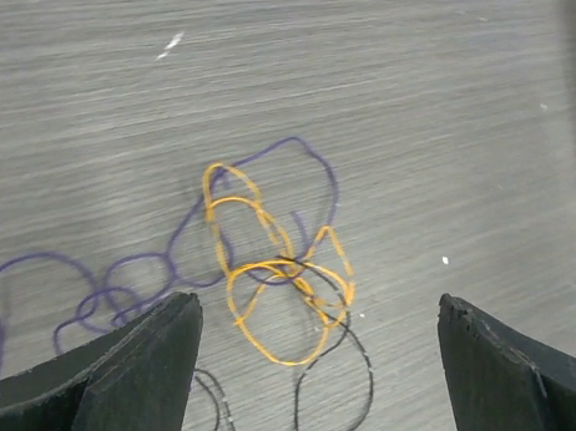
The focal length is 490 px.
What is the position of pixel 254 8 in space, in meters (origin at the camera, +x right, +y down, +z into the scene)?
(-0.021, -0.138, 0.336)

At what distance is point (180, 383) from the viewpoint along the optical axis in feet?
0.417

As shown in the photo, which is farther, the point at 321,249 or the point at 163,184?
the point at 321,249

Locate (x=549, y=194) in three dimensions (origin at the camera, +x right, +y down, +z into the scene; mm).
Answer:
(222, -18, 399)

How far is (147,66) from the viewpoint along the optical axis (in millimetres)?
308

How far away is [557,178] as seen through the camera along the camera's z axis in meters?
0.405

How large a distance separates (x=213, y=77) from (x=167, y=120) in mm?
41

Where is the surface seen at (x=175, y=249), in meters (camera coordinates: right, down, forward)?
(-0.067, 0.021, 0.298)

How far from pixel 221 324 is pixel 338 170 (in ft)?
0.426

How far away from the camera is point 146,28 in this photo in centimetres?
31.2

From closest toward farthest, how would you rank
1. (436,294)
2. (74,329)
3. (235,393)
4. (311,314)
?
(74,329) < (235,393) < (311,314) < (436,294)

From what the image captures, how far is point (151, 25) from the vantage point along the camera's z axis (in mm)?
313

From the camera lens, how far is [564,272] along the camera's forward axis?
0.393m

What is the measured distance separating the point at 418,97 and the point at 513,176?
104 millimetres

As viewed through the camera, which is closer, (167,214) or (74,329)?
(74,329)

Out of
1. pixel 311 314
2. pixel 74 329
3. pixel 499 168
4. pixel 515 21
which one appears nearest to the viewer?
pixel 74 329

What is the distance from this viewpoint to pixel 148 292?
0.290 metres

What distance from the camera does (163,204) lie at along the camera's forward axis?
30.0 centimetres

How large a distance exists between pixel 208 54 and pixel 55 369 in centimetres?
26.7

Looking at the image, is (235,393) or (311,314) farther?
(311,314)

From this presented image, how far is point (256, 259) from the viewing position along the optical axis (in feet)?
1.026

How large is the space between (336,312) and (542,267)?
191 mm
